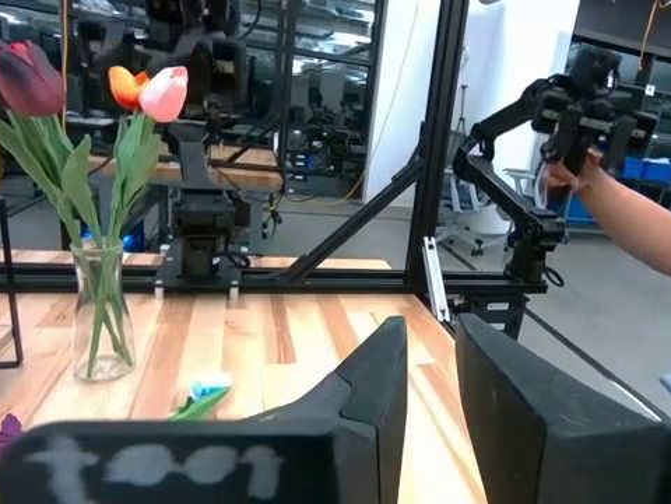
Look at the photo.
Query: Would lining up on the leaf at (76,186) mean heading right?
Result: No.
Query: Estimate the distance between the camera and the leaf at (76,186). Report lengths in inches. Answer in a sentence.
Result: From where the picture was taken, the leaf at (76,186) is about 14.9 inches away.
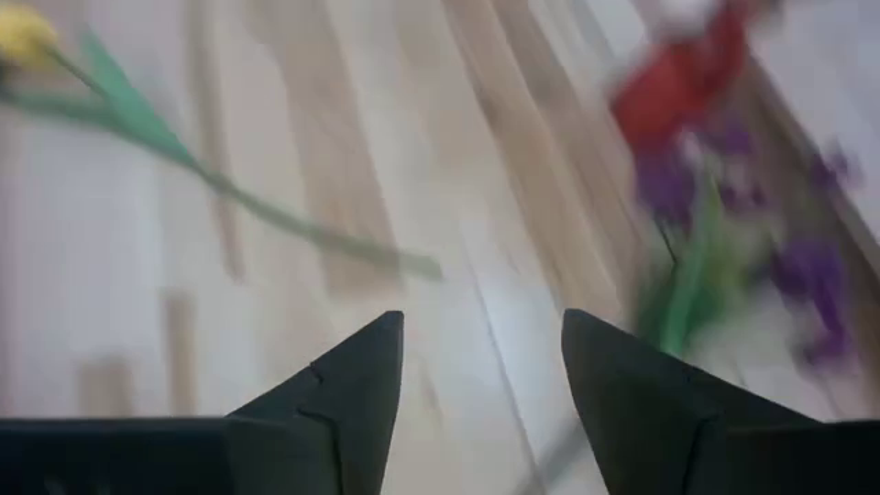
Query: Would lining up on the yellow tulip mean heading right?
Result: No.
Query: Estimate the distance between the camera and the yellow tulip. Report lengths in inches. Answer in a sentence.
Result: From where the picture was taken, the yellow tulip is about 10.6 inches away.
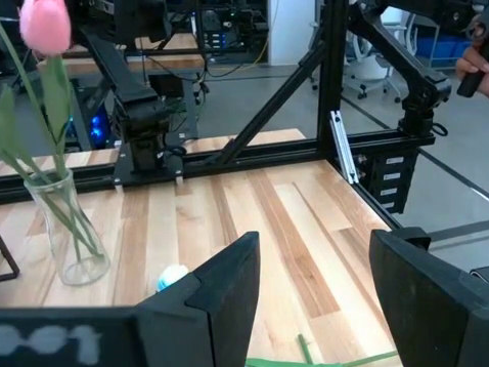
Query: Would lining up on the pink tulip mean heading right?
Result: No.
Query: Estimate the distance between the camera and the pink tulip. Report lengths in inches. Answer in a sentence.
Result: From where the picture was taken, the pink tulip is about 9.6 inches away.
